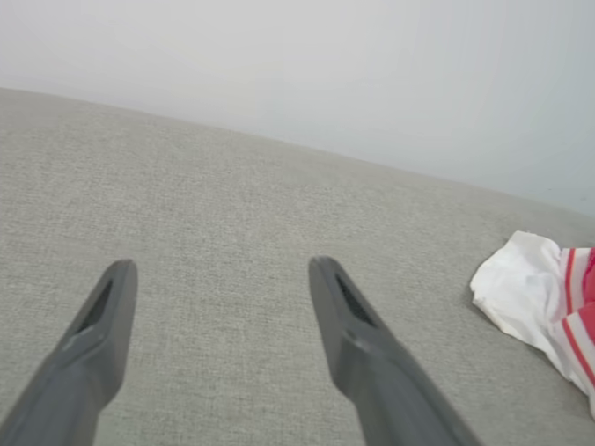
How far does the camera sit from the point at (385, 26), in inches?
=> 21.1 inches
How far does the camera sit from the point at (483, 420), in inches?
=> 9.8 inches
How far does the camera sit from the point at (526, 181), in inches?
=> 28.8 inches
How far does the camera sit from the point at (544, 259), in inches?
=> 14.7 inches
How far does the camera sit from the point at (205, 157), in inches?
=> 14.5 inches
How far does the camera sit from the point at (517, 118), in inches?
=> 25.8 inches
